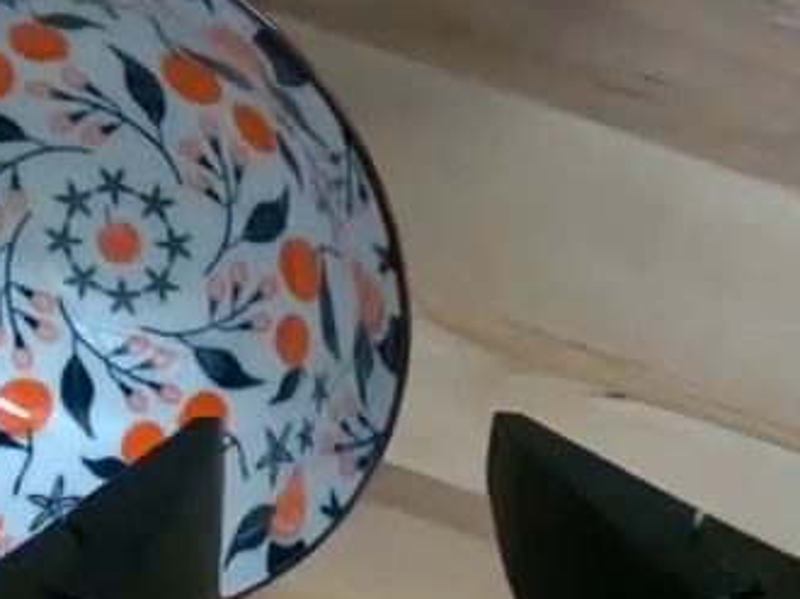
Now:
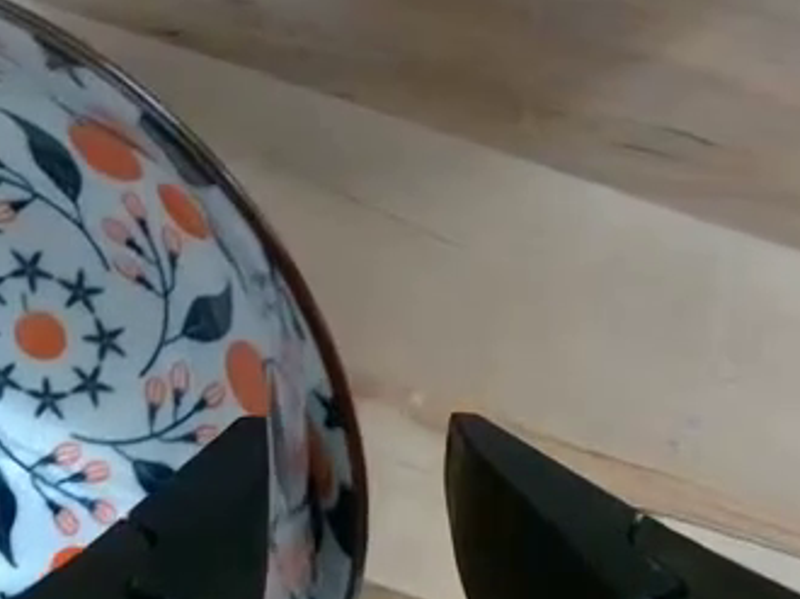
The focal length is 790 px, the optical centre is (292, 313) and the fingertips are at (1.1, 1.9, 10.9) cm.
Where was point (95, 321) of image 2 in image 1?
[167, 229]
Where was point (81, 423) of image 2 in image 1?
[150, 317]
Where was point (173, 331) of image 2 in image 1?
[234, 236]
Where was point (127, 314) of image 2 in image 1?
[195, 222]
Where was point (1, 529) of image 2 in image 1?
[80, 408]
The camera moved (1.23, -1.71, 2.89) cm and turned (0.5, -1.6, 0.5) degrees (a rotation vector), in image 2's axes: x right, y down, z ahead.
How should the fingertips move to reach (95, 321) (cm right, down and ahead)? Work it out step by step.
Match in image 1: (167, 229)
Lens distortion: small
Without the rotation = (167, 229) rotated by (-0.5, 1.6, -0.5) degrees = (189, 237)
Parallax in x = 189 − 95 = 94 px
Pixels from centre = 189 − 292 = -103 px
Depth = (focal length × move right − pixels from centre × move ahead) ÷ parallax = (790 × 1.23 − (-103) × 2.89) ÷ 94 = (971.7 − (-297.67)) ÷ 94 = 1269.37 ÷ 94 = 13.5 cm
Right of the camera = (x − centre x) × depth ÷ focal length = (95 − 292) × 13.5 ÷ 790 = -3.4 cm
Down from the camera = (y − centre y) × depth ÷ focal length = (321 − 313) × 13.5 ÷ 790 = 0.1 cm
Offset = (right, down, depth) − fingertips = (-3.4, 0.1, 13.5) − (1.1, 1.9, 10.9) = (-4.5, -1.8, 2.6) cm
Between the fingers? no
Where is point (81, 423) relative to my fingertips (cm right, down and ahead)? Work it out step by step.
Match in image 1: (150, 317)
Lens distortion: small
Without the rotation = (150, 317) rotated by (-0.5, 1.6, -0.5) degrees = (173, 325)
Parallax in y = 325 − 423 = -98 px
Pixels from centre = 325 − 313 = 12 px
Depth = (focal length × move down − pixels from centre × move ahead) ÷ parallax = (790 × (-1.71) − 12 × 2.89) ÷ (-98) = (-1350.9 − 34.68) ÷ (-98) = -1385.58 ÷ (-98) = 14.1 cm
Right of the camera = (x − centre x) × depth ÷ focal length = (81 − 292) × 14.1 ÷ 790 = -3.8 cm
Down from the camera = (y − centre y) × depth ÷ focal length = (423 − 313) × 14.1 ÷ 790 = 2.0 cm
Offset = (right, down, depth) − fingertips = (-3.8, 2.0, 14.1) − (1.1, 1.9, 10.9) = (-4.9, 0.1, 3.2) cm
Between the fingers? no
